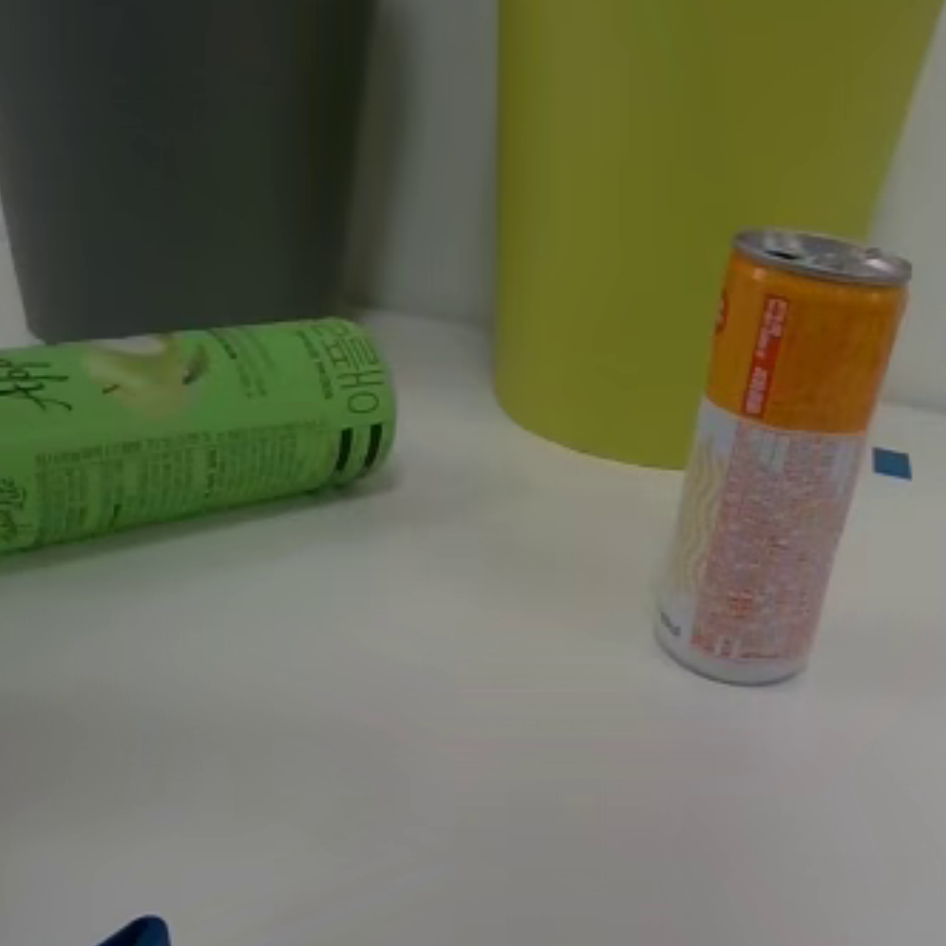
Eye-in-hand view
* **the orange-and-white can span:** 0.136 m
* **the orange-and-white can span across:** 0.049 m
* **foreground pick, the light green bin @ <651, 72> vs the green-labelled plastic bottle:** The green-labelled plastic bottle
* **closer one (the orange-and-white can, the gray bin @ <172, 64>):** The orange-and-white can
